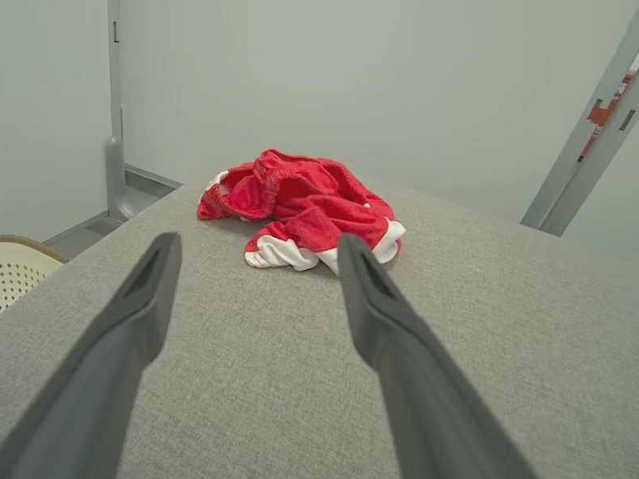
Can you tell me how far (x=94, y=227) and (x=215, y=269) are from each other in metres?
0.611

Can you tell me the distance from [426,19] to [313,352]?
66.4cm

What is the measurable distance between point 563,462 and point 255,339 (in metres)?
0.190

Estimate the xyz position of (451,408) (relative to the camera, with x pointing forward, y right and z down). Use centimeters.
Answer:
(6.7, 2.0, 2.6)

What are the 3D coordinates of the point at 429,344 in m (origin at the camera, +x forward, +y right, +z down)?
(0.077, 0.020, 0.019)

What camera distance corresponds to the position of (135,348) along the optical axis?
7.1 cm

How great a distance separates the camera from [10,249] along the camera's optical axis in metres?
0.559

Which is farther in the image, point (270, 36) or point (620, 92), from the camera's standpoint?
point (270, 36)

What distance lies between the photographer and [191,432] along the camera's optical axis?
20.6 cm

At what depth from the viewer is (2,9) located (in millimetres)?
438

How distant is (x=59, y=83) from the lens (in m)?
0.567

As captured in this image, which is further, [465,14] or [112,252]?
[465,14]

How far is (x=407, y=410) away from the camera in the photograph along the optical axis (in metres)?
0.070

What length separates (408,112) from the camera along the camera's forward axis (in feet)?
2.585

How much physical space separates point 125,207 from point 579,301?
78.0 centimetres

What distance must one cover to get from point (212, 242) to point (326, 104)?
1.866 feet

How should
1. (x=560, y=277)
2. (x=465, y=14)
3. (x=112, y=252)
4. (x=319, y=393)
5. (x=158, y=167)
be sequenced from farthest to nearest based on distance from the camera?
(x=158, y=167) → (x=465, y=14) → (x=560, y=277) → (x=112, y=252) → (x=319, y=393)

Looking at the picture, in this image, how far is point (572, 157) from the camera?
75.8 centimetres

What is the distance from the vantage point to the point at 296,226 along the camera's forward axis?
317mm

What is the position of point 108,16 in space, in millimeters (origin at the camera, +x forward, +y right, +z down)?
(613, -362, -390)

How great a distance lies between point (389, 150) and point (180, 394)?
2.305 ft

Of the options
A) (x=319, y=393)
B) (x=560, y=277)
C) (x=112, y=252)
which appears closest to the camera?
(x=319, y=393)

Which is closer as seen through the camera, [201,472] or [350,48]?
[201,472]
